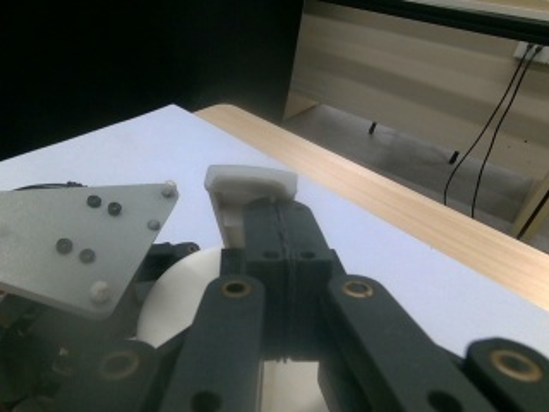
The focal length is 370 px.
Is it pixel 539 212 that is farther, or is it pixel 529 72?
pixel 539 212

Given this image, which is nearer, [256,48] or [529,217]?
[256,48]

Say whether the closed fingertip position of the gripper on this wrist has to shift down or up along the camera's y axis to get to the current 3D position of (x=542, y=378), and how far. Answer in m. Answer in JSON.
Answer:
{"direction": "down", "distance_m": 0.017}

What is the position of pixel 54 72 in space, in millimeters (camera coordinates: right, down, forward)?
(-442, -267, 704)

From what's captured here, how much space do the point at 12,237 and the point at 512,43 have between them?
55.49 inches

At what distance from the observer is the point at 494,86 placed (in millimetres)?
1246

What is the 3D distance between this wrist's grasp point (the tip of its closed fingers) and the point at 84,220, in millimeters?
59

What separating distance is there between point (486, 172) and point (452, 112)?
586 mm

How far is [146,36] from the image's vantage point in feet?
2.82

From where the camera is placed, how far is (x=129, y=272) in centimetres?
10.9

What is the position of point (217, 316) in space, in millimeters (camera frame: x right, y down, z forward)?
(-10, 18, 61)

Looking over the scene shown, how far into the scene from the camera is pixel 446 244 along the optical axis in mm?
389

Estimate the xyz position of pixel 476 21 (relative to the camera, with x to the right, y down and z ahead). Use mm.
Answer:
(449, -415, 878)

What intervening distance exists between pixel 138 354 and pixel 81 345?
9.4cm

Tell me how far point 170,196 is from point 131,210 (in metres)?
0.02

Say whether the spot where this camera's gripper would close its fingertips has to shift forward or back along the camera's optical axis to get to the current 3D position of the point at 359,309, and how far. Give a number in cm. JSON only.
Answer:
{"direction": "back", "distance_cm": 4.8}

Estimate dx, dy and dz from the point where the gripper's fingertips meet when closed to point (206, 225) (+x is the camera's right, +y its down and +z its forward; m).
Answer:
(-0.062, 0.012, 0.230)

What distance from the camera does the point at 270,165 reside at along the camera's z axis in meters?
0.43

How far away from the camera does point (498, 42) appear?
1185 millimetres

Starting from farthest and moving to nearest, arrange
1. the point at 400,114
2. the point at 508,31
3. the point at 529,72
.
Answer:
1. the point at 400,114
2. the point at 529,72
3. the point at 508,31

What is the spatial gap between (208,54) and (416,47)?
71.8cm

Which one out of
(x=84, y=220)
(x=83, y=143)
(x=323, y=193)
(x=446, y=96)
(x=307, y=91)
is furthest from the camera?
(x=307, y=91)

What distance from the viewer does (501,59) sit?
1.20 meters

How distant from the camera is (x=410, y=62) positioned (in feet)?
4.41

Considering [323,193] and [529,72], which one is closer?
[323,193]

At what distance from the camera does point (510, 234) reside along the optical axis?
144.5cm

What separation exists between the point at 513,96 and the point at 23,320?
1.41 metres
